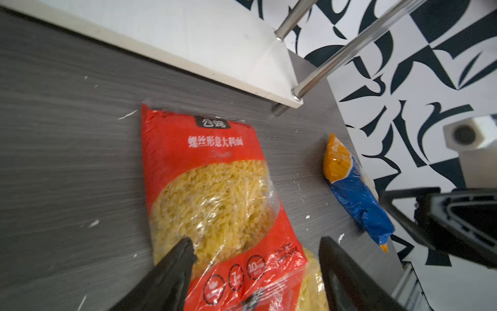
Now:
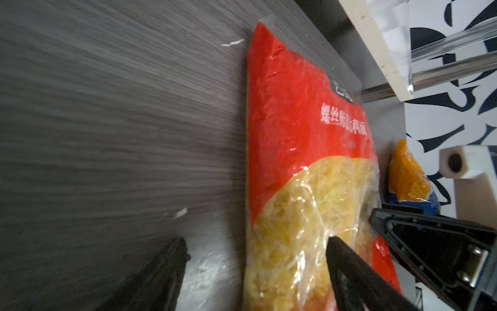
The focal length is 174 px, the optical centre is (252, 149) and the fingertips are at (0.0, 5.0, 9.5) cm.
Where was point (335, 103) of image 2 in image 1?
[201, 133]
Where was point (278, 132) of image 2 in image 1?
[154, 162]
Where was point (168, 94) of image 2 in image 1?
[79, 157]
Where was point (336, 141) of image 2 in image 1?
[205, 156]
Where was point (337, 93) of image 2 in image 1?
[205, 126]
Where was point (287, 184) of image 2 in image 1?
[162, 192]
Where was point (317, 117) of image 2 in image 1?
[183, 146]
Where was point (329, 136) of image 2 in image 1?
[197, 155]
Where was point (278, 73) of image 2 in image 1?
[152, 129]
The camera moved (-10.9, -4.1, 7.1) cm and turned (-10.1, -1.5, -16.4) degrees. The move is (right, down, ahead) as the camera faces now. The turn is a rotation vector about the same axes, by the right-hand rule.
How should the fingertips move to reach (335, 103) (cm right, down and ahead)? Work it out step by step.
Match in image 1: (201, 133)
Lens distortion: small
With the camera's turn undone = (201, 133) rotated by (10.1, 1.5, 16.4) degrees = (215, 88)
Parallax in x = 215 - 335 = -120 px
Pixels from centre = 215 - 252 = -37 px
Depth = (focal length × move right - pixels from centre × move ahead) / parallax = (174 × (-10.9) - (-37) × 7.1) / (-120) = (-1896.6 - (-262.7)) / (-120) = -1633.9 / (-120) = 13.6 cm
Right of the camera ≈ 6.5 cm
Down from the camera ≈ -3.4 cm
Offset = (right, down, depth) - fingertips = (6.5, -3.4, 13.6) - (0.0, 5.0, 9.5) = (6.5, -8.4, 4.1) cm
If I closed now, would that point be between the fingertips? no
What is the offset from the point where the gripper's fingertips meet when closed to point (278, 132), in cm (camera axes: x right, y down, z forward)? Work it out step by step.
Match in image 1: (154, 162)
Lens distortion: small
With the camera's turn undone = (154, 162) rotated by (10.1, 1.5, 16.4) degrees = (163, 104)
Parallax in x = 163 - 278 = -115 px
Pixels from centre = 163 - 252 = -89 px
Depth = (focal length × move right - pixels from centre × move ahead) / parallax = (174 × (-10.9) - (-89) × 7.1) / (-115) = (-1896.6 - (-631.9)) / (-115) = -1264.7 / (-115) = 11.0 cm
Right of the camera = (x - centre x) × depth / focal length = (278 - 252) × 11.0 / 174 = 1.6 cm
Down from the camera = (y - centre y) × depth / focal length = (132 - 149) × 11.0 / 174 = -1.1 cm
Offset = (right, down, depth) - fingertips = (1.6, -1.1, 11.0) - (0.0, 5.0, 9.5) = (1.6, -6.1, 1.5) cm
If I closed now, would that point be between the fingertips? no
